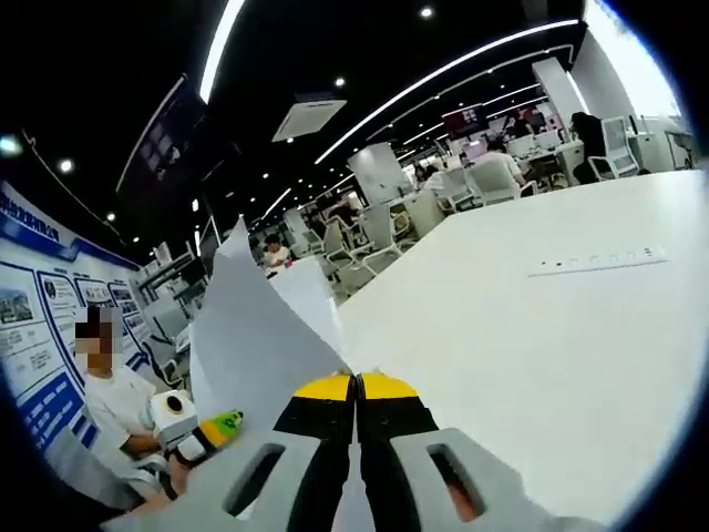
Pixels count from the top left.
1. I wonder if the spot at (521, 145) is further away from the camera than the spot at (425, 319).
Yes
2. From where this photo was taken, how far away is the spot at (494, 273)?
Around 38.9 cm.
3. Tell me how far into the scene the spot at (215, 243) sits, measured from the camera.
Around 58.8 cm.
